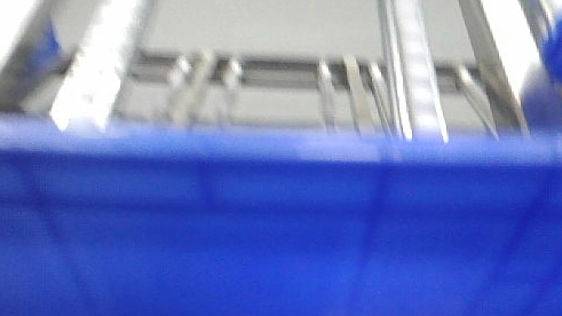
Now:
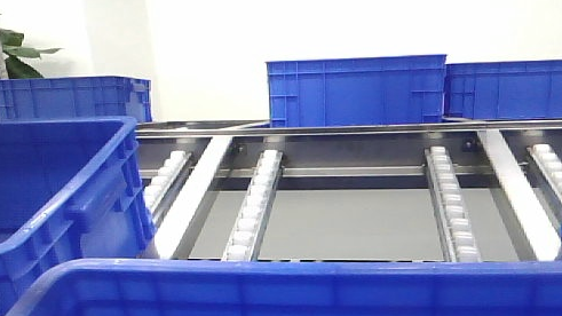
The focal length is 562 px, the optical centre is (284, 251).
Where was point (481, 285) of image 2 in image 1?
[461, 176]
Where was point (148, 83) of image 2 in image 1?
out of view
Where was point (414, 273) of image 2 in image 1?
[350, 158]
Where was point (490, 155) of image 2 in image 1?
out of view
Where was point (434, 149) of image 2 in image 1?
out of view
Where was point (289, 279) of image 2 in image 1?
[120, 165]
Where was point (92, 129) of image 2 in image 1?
out of view
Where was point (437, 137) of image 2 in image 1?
out of view
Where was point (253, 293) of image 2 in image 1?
[56, 183]
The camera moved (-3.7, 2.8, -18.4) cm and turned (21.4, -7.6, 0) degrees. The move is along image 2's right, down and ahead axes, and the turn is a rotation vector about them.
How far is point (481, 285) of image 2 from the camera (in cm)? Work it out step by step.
Same point in image 1: (461, 176)
Lens distortion: small
Corrected for the turn = (461, 176) rotated by (-21.4, 7.6, 0) degrees = (553, 391)
Disparity in y = 391 - 285 = 106 px
Pixels from centre = 391 - 251 = 140 px
Depth = (focal length × move down - pixels from centre × move ahead) / disparity = (562 × 2.8 - 140 × (-18.4)) / 106 = (1573.6 - (-2576)) / 106 = 4149.6 / 106 = 39.1 cm
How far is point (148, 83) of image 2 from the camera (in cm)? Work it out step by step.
Same point in image 1: out of view, so can't triangulate
Depth ≈ 207.4 cm
